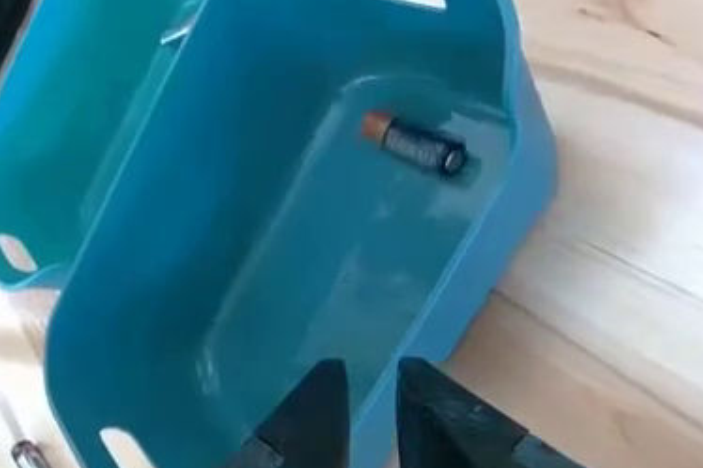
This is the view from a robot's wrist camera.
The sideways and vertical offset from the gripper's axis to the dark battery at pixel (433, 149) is 37 mm right and 22 mm up.
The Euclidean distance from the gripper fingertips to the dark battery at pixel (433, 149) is 153 mm.
